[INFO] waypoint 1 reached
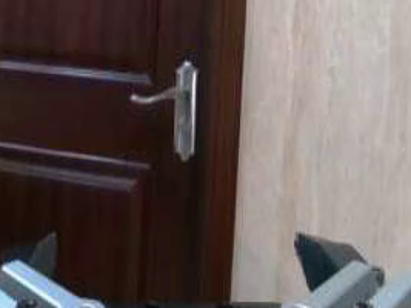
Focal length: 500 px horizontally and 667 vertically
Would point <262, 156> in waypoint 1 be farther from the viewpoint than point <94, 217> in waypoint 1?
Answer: No.
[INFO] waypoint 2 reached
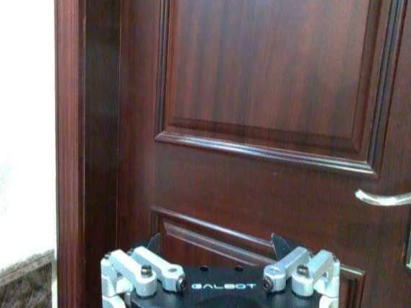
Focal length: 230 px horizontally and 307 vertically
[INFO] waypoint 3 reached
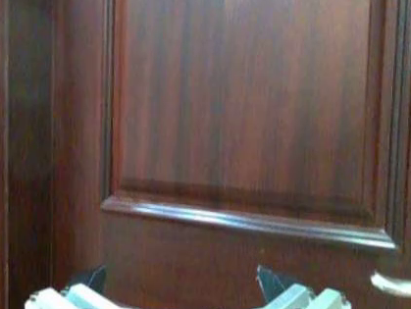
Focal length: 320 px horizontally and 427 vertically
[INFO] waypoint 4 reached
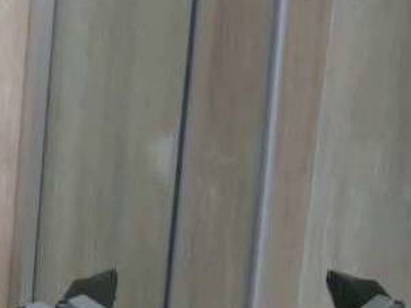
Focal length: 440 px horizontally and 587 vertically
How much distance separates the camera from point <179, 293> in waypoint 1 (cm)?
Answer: 105.9
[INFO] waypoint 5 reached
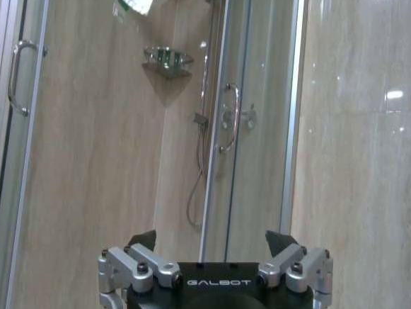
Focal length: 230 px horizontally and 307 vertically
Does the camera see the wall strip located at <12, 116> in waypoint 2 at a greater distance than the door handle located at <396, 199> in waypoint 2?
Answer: Yes.
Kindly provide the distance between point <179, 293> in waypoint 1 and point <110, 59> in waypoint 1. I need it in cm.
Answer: 39.5
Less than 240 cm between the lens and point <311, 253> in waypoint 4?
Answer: Yes.
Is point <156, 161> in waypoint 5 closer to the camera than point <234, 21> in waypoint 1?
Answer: No.
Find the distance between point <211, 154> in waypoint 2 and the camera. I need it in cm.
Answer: 51.4
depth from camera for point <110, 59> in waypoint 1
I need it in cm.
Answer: 105.9
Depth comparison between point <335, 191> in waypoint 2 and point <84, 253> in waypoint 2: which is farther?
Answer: point <84, 253> in waypoint 2
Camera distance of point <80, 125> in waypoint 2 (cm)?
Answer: 52.9
